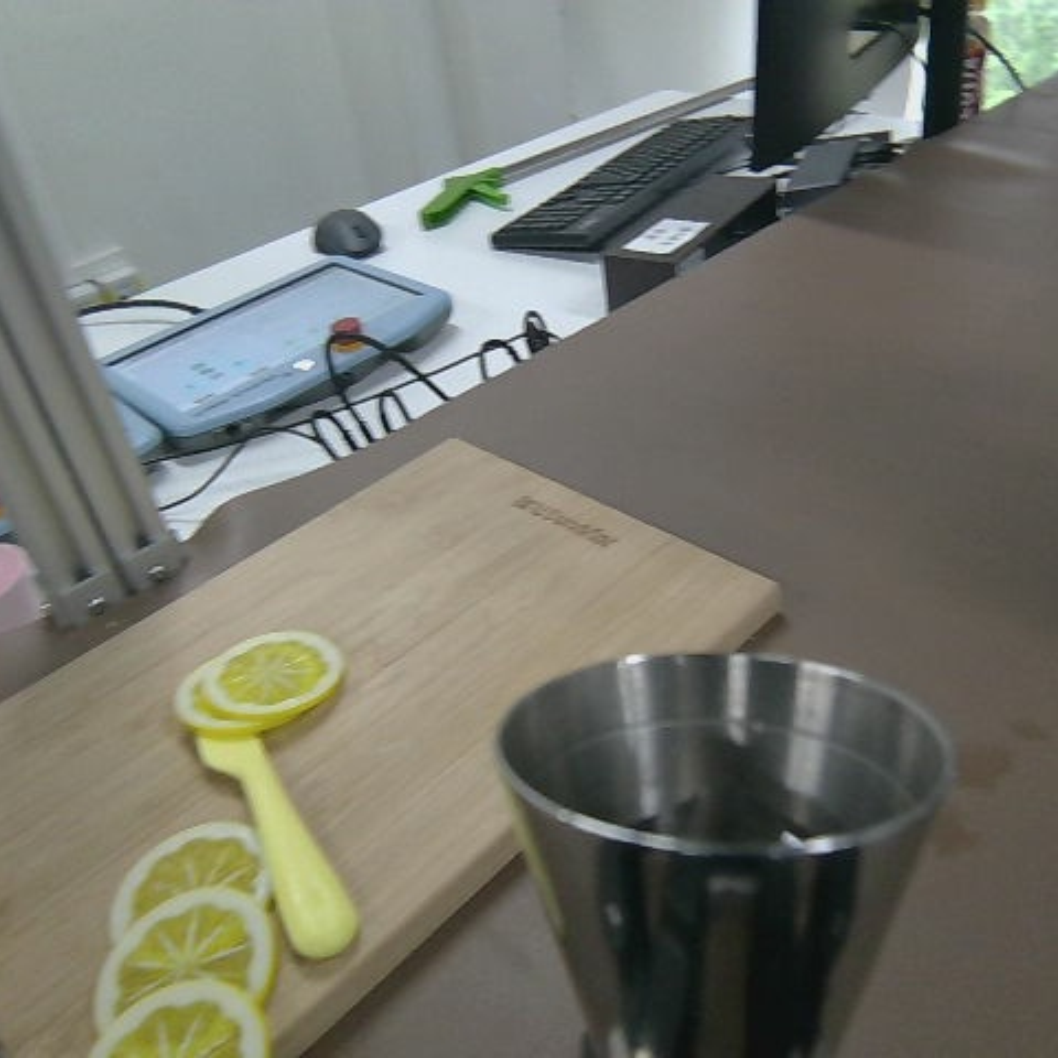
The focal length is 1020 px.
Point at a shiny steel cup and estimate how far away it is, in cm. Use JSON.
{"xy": [721, 810], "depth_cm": 13.0}
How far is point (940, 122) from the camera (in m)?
1.055
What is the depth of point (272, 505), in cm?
59.2
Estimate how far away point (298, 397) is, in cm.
89.6
